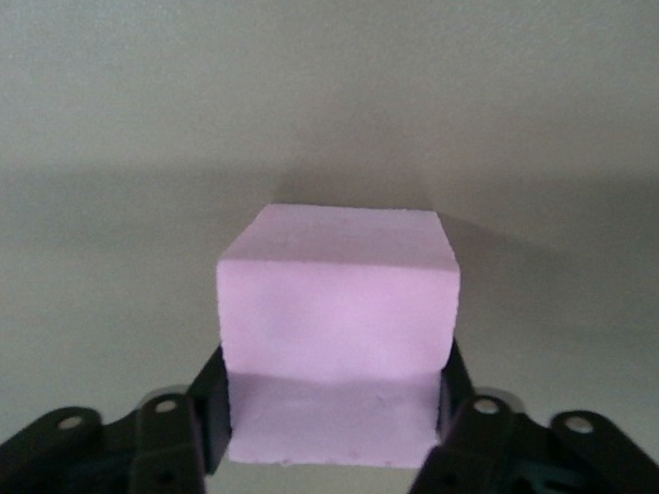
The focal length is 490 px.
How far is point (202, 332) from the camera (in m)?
0.191
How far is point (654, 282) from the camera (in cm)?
18.0
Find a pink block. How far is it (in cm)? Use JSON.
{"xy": [338, 298], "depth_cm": 12.8}
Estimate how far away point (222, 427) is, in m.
0.130
